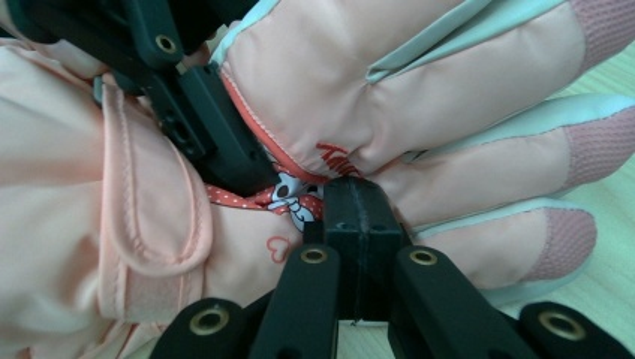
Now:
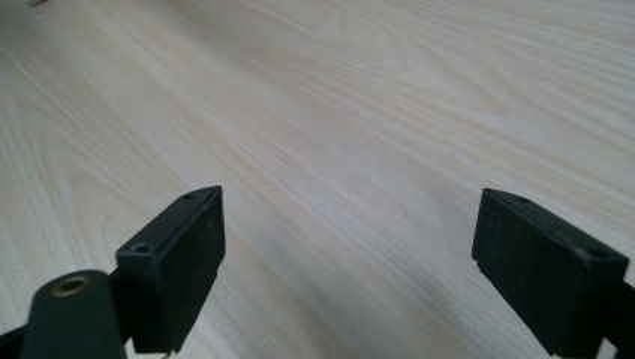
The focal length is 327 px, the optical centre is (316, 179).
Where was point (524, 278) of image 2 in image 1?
on the gripper
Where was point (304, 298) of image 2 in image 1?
out of view
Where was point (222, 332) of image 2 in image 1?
out of view
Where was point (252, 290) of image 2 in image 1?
out of view
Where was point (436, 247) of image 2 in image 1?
out of view
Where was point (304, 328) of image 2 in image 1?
out of view
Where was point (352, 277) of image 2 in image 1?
out of view
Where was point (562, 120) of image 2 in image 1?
out of view
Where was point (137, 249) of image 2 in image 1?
on the gripper
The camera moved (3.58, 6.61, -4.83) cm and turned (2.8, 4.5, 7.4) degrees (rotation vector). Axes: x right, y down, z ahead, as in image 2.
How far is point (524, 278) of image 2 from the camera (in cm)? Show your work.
Match in image 1: it moves with the camera, so can't triangulate
Estimated depth ≈ 7.6 cm
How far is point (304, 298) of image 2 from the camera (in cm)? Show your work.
Match in image 1: out of view, so can't triangulate
Estimated depth ≈ 12.6 cm
